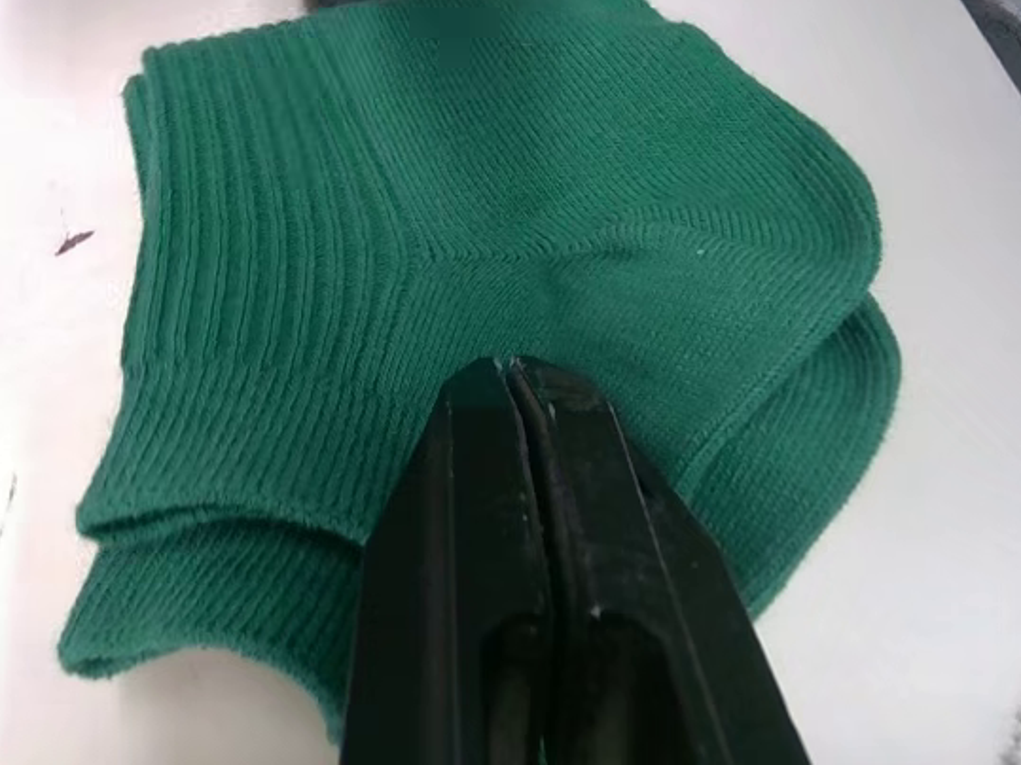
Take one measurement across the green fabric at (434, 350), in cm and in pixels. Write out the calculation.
Physical span ≈ 9.5 cm
Edges: (121, 403), (872, 278)
Apparent span = √((872 − 121)² + (403 − 278)²) = 761 px
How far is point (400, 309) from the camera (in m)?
0.100
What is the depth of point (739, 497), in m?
0.086
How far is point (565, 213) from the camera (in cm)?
10.7
